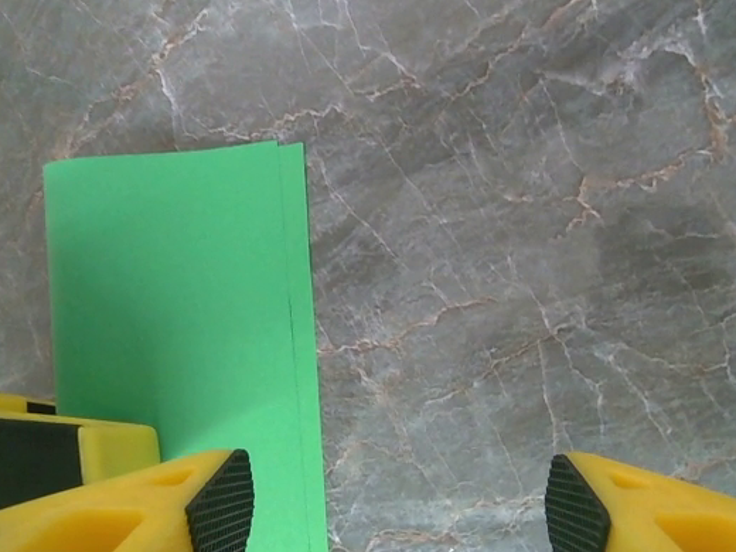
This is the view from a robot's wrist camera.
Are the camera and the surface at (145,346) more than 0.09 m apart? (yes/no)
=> yes
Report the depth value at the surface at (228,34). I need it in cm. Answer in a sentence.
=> The range from the camera to the surface at (228,34) is 17.7 cm.
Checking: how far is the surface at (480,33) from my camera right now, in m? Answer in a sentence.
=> Relative to the camera, the surface at (480,33) sits at a depth of 0.140 m.
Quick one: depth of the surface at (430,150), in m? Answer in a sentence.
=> From where the picture was taken, the surface at (430,150) is about 0.147 m away.
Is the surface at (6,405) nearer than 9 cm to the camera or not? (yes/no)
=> no
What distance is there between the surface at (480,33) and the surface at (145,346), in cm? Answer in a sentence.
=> The vector from the surface at (480,33) to the surface at (145,346) has a length of 14.7 cm.
